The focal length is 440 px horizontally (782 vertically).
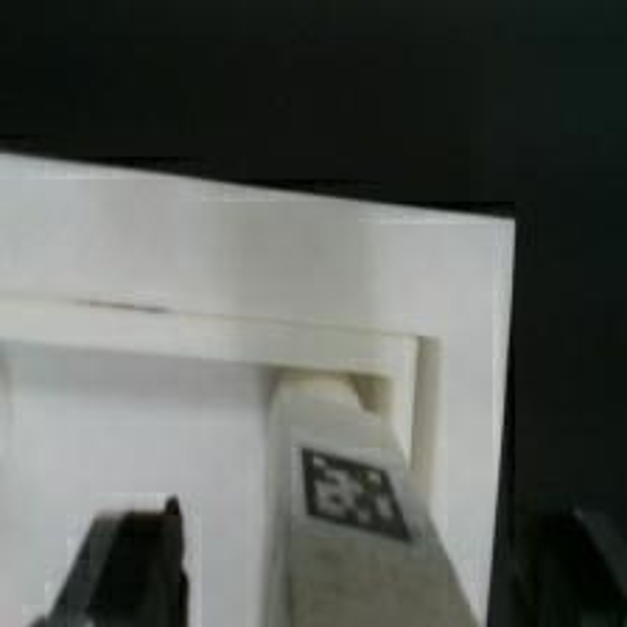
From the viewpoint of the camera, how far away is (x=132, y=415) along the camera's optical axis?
0.14m

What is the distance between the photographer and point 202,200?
115mm

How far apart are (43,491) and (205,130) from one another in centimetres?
8.4

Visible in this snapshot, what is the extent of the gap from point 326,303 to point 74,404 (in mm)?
84

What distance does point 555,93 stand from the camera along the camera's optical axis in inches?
5.94

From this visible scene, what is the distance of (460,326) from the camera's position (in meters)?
0.12

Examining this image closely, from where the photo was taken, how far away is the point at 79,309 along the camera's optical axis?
0.375 ft

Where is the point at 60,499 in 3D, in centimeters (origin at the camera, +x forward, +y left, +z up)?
(14.3, 8.3, -3.5)

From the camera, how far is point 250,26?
5.47 inches

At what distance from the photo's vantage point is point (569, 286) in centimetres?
15.7

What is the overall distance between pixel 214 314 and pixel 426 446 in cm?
6.4

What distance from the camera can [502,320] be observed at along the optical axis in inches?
4.98

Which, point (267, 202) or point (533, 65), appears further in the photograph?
point (533, 65)

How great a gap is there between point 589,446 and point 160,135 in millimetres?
162

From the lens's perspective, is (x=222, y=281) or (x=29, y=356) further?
(x=29, y=356)

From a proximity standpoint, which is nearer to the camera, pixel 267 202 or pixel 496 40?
pixel 267 202

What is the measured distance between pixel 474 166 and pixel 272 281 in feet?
0.25

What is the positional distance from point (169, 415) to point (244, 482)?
2.8cm

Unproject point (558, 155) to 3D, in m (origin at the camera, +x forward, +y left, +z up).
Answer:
(0.153, -0.083, 0.030)

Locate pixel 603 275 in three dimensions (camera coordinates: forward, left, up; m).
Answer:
(0.158, -0.102, 0.007)

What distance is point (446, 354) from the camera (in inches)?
4.94
